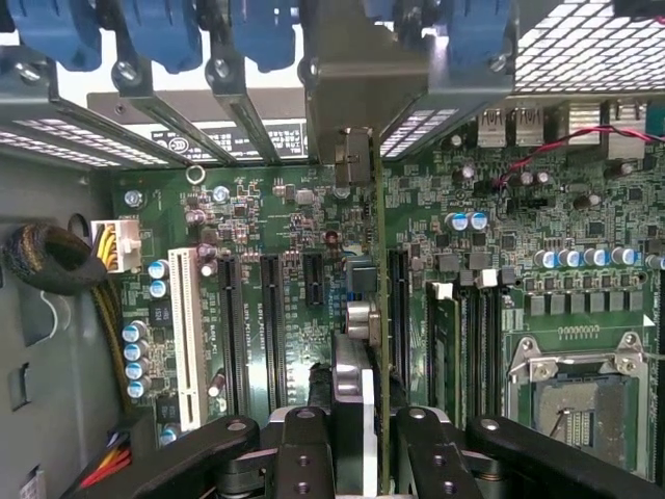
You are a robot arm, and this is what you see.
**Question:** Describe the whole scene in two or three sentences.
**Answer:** The inside of a metal computer case is seen from above, with a green motherboard covered in slots, capacitors and small components. A black gripper comes in from the bottom, next to an upright circuit card near the middle. Bundled cables run along the left side, and a metal-framed processor socket sits at the lower right.

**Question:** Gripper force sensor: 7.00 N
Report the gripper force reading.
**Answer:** 7.00 N

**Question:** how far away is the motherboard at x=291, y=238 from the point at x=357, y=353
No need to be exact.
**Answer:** Best guess: 85 mm.

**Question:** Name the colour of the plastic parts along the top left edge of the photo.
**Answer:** Blue

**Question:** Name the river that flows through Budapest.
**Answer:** The Danube

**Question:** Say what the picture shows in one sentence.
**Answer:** A black robotic gripper reaches into an open computer case, over a circuit board with a card standing upright at the gripper's jaws.

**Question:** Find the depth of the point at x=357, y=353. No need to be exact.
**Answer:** Looks like 130 mm.

